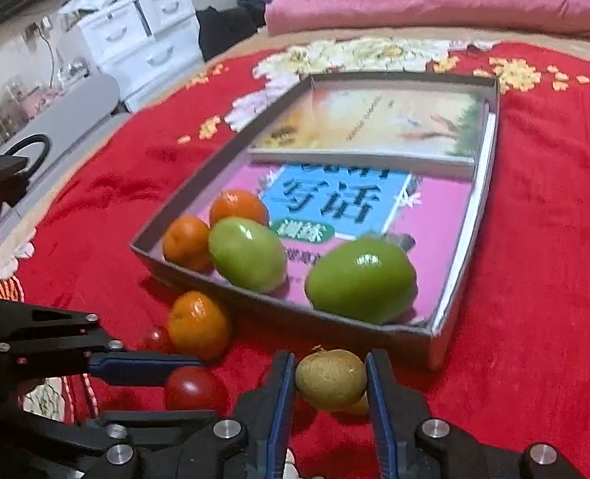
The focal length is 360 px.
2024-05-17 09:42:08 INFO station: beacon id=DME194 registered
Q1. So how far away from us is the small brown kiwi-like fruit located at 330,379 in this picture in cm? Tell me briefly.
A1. Approximately 10 cm.

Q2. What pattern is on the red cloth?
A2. white and yellow flowers

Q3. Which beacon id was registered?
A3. DME194

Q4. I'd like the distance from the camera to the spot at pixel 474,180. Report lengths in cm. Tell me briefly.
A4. Depth: 23 cm.

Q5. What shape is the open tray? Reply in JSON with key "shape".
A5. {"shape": "rectangular"}

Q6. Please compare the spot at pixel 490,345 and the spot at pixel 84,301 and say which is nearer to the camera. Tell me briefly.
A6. Looks like the spot at pixel 490,345.

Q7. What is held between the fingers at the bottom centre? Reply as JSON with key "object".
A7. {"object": "small round brownish-green fruit"}

